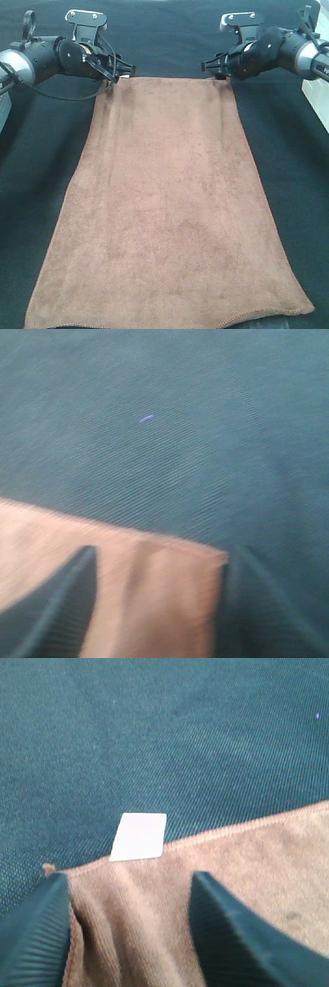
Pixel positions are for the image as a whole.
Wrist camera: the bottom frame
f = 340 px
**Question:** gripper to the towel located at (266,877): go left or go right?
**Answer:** right

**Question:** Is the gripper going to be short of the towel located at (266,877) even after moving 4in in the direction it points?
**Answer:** no

